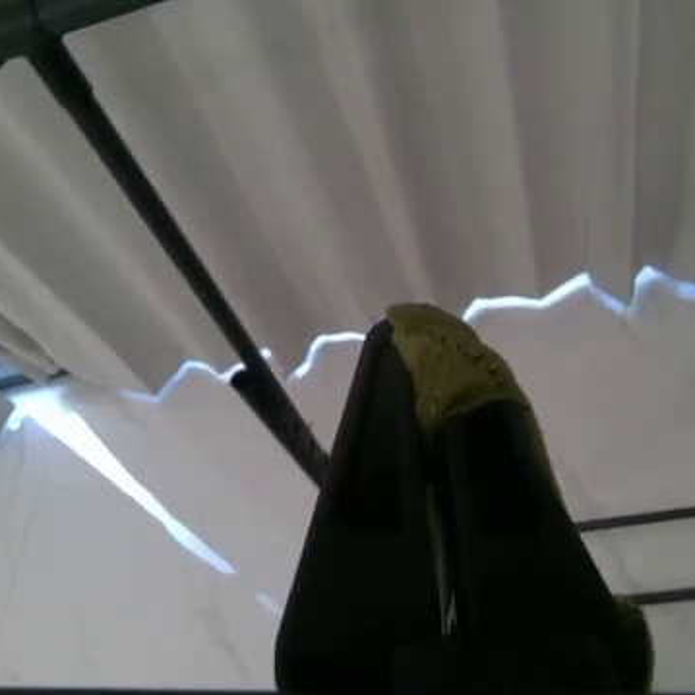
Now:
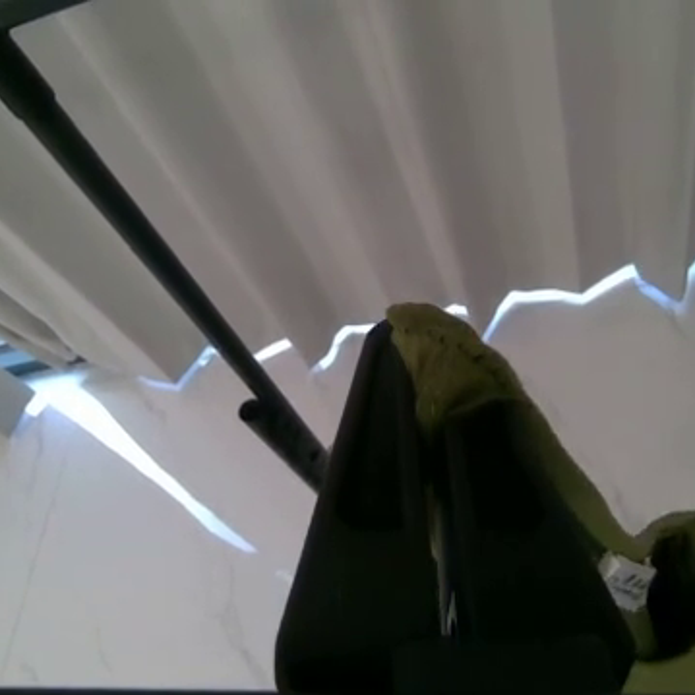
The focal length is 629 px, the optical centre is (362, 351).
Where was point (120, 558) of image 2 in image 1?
[104, 561]
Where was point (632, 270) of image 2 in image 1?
[585, 277]
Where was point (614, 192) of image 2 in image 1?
[565, 206]
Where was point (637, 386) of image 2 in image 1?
[592, 384]
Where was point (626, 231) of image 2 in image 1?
[578, 240]
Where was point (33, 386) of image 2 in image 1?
[14, 399]
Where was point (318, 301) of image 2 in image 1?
[296, 310]
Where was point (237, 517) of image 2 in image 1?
[218, 518]
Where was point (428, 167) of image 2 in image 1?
[396, 182]
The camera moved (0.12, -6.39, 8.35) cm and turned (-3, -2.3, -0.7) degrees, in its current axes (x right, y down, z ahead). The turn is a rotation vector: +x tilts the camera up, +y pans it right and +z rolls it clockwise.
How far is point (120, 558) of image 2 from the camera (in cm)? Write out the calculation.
Same point in image 1: (104, 561)
Lens distortion: small
Without the rotation = (104, 561) rotated by (3, 2.3, 0.7) degrees = (135, 519)
Parallax in y = 519 - 558 = -39 px
Pixels from centre = 519 - 351 = 168 px
Depth = (focal length · move down - pixels from centre · move ahead) / parallax = (629 · (-6.39) - 168 · 8.35) / (-39) = (-4019.31 - 1402.8) / (-39) = -5422.11 / (-39) = 139.0 cm
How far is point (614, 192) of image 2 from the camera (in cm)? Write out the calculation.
Same point in image 1: (565, 206)
Lens distortion: small
Without the rotation = (565, 206) rotated by (3, 2.3, 0.7) degrees = (598, 171)
Parallax in y = 171 - 192 = -21 px
Pixels from centre = 171 - 351 = -180 px
Depth = (focal length · move down - pixels from centre · move ahead) / parallax = (629 · (-6.39) - (-180) · 8.35) / (-21) = (-4019.31 - (-1503)) / (-21) = -2516.31 / (-21) = 119.8 cm
